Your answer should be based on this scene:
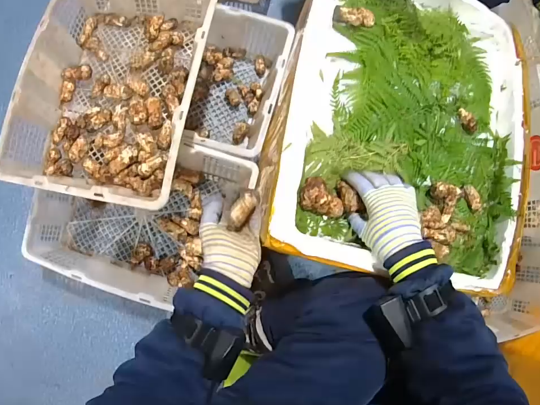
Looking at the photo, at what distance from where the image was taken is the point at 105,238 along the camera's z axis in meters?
0.832

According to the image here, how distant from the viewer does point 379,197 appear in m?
0.458

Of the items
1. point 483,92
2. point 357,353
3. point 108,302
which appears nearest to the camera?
point 357,353

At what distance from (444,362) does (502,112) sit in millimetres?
523

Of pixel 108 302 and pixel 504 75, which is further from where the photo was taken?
pixel 108 302

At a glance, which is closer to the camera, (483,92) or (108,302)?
(483,92)

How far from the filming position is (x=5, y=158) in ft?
1.701

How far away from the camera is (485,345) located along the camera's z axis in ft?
1.078

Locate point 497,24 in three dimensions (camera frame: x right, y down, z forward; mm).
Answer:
(520, -405, 587)

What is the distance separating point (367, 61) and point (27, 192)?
936 millimetres

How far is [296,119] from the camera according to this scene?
0.470 metres

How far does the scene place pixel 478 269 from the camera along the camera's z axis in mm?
532

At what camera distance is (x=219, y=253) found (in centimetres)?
45.4

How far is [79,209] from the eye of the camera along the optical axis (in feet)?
2.716

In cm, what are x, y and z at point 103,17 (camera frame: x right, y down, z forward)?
(-40.0, -45.1, 68.4)

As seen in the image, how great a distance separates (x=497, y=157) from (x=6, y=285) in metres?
1.275

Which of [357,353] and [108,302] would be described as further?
[108,302]

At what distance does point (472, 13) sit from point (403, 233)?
0.544 meters

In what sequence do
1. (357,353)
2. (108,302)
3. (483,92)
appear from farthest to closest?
(108,302) > (483,92) > (357,353)

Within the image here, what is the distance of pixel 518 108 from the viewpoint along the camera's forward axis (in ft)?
1.815

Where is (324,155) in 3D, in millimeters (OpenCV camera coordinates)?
(85, -72, 530)

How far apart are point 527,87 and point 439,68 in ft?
0.724

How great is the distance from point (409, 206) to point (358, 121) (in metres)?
0.174
